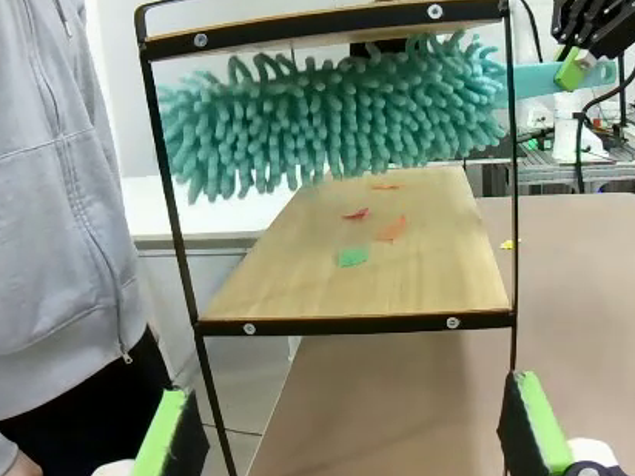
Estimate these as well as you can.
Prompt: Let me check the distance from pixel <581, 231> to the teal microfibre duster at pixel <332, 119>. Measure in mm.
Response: Approximately 627 millimeters.

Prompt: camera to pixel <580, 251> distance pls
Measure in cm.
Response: Approximately 76.7 centimeters.

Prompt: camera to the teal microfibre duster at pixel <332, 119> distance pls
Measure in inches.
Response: Approximately 15.0 inches.

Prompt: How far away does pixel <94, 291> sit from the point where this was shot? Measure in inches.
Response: Approximately 23.0 inches.

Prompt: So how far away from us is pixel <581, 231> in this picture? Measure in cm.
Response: Approximately 84.0 centimeters.

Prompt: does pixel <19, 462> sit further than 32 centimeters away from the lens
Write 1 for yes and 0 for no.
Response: 1

